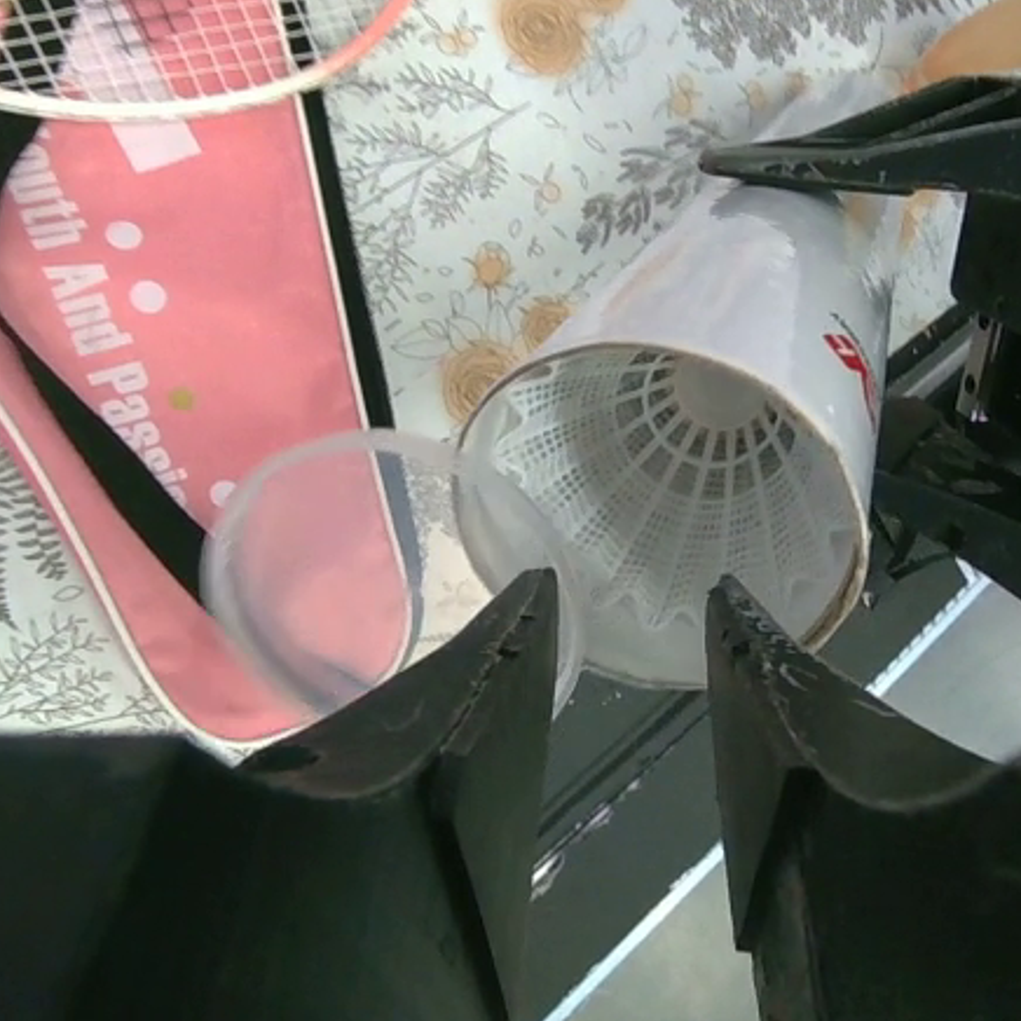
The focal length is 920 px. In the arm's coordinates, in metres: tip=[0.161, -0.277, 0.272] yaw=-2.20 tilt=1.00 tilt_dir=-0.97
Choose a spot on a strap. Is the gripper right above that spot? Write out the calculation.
Strap: pixel (45, 8)
Where the gripper would land: (579, 584)
Offset right in the picture ≈ -0.110 m
Offset up in the picture ≈ 0.191 m
Picture right, in the arm's axes = (cos(yaw), sin(yaw)) = (cos(-2.20), sin(-2.20)) = (-0.589, -0.808)
Picture up, in the arm's axes = (-sin(yaw), cos(yaw)) = (0.808, -0.589)
Move = offset right × picture right + offset up × picture up = -0.110 × (-0.589, -0.808) + 0.191 × (0.808, -0.589) = (0.219, -0.024) m
New position = tip + move = (0.161, -0.277) + (0.219, -0.024) = (0.380, -0.301) m
Length of the move = √(0.219² + (-0.024)²) = 0.220 m
Lined up (within 0.02 m)? 0.220 ≥ 0.02, so no
